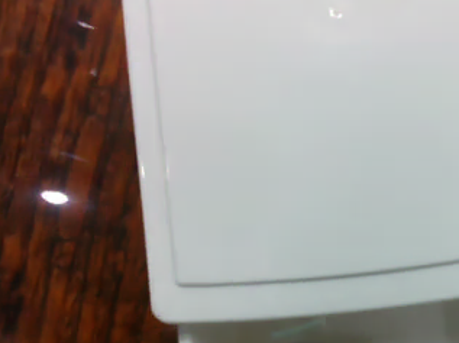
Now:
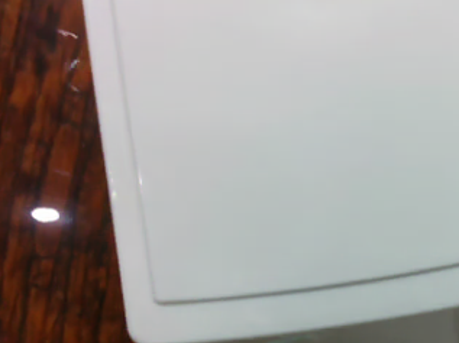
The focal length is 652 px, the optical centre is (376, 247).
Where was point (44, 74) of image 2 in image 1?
[73, 69]
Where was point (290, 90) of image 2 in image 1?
[303, 103]
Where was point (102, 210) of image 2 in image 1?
[122, 198]
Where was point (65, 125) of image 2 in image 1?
[92, 117]
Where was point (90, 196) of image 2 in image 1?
[112, 183]
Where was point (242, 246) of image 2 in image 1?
[255, 239]
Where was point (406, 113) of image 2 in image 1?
[405, 128]
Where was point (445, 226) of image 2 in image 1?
[434, 229]
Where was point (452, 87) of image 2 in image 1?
[447, 106]
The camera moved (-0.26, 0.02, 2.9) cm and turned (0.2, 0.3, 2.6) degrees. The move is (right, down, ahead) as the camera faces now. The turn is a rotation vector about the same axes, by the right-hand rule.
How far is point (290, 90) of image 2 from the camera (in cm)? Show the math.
Match in image 1: (303, 103)
Lens distortion: small
Without the rotation = (303, 103) rotated by (-0.2, -0.3, -2.6) degrees = (293, 109)
Parallax in y = 109 - 90 = 19 px
Pixels from centre = 109 - 247 = -138 px
Depth = (focal length × move down - pixels from centre × move ahead) / parallax = (652 × 0.02 - (-138) × 2.9) / 19 = (13.04 - (-400.2)) / 19 = 413.24 / 19 = 21.7 cm
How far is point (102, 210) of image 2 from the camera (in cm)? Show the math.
Match in image 1: (122, 198)
Lens distortion: small
Without the rotation = (122, 198) rotated by (-0.2, -0.3, -2.6) degrees = (116, 212)
Parallax in x = 116 - 102 = 14 px
Pixels from centre = 116 - 376 = -260 px
Depth = (focal length × move right - pixels from centre × move ahead) / parallax = (652 × (-0.26) - (-260) × 2.9) / 14 = (-169.52 - (-754)) / 14 = 584.48 / 14 = 41.7 cm
